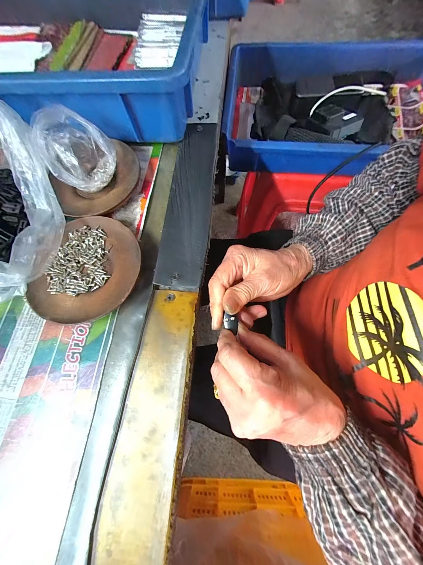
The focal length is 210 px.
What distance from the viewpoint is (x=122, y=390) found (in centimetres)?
18.4

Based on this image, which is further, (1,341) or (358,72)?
(358,72)

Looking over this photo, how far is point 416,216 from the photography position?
173 mm

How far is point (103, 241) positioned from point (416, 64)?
2.393ft

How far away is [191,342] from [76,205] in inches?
8.21

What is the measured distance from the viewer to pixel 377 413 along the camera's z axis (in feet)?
0.61

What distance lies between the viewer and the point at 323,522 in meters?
0.15

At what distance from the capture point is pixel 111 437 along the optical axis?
17.5cm

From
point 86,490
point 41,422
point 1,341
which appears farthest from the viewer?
point 1,341

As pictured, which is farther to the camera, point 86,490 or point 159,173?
point 159,173

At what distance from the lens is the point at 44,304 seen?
0.20 metres

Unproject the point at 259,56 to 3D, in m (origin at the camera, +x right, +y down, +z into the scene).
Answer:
(0.103, -0.490, 0.454)

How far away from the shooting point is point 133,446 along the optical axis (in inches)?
6.92

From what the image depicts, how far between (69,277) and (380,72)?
2.425 feet

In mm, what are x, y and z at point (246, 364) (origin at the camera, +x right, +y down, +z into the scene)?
(25, 59, 151)

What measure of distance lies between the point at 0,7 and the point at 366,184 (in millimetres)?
638

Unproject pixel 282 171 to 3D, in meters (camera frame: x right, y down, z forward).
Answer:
(0.144, -0.225, 0.425)

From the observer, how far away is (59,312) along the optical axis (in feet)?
0.66

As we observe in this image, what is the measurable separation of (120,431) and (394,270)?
0.872ft

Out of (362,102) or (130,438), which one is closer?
(130,438)

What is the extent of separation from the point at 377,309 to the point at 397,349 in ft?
0.12

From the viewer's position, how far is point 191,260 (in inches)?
8.61

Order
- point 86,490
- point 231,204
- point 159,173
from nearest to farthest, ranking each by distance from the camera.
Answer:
point 86,490
point 159,173
point 231,204
